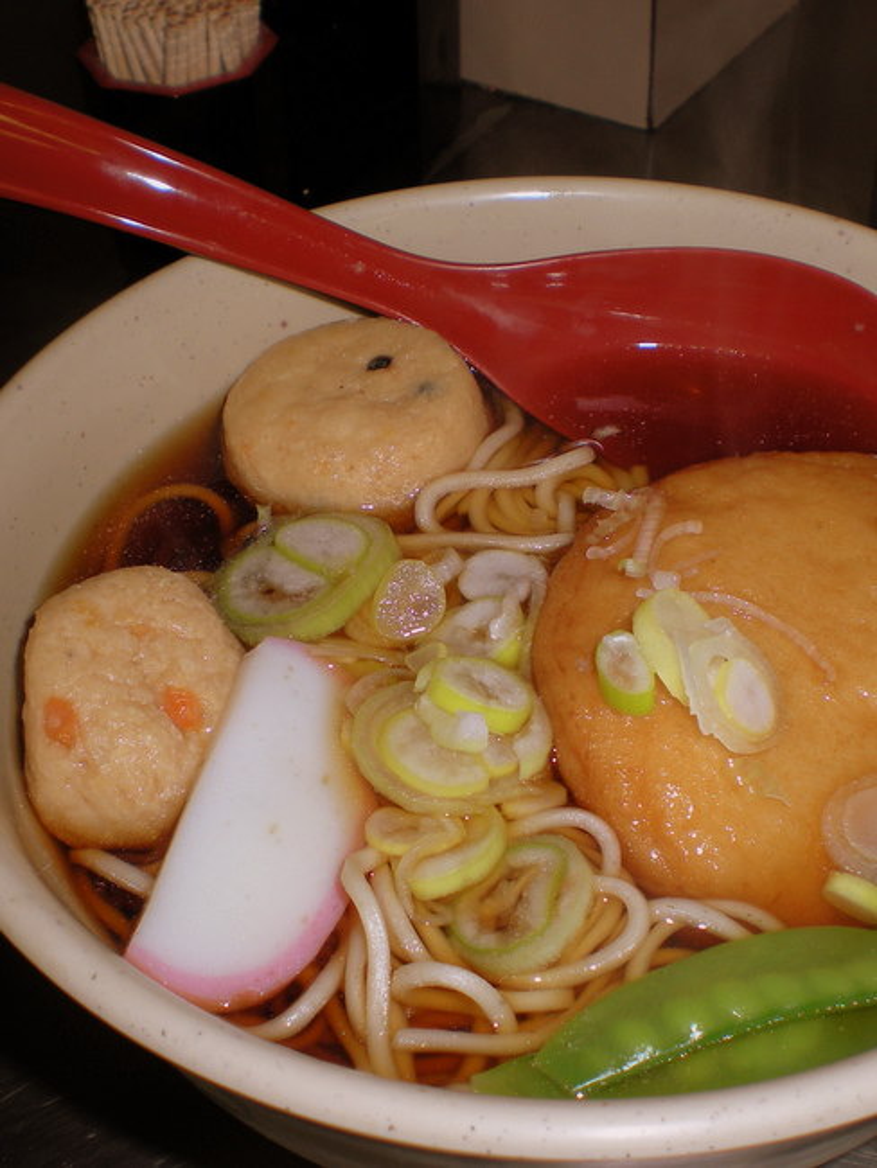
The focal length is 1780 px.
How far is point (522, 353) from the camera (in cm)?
33.1
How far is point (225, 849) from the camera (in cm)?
25.6
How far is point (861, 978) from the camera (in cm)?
23.3
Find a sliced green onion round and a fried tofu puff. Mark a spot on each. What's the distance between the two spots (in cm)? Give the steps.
Sliced green onion round: pixel (523, 908), depth ~ 26.1 cm
Fried tofu puff: pixel (121, 703), depth ~ 26.4 cm
Gap in the image plane ~ 6.7 cm
Depth gap = 26.4 - 26.1 = 0.3 cm
Distance = sqrt(gap in the image plane**2 + depth gap**2) = sqrt(6.7**2 + 0.3**2) = 6.7 cm
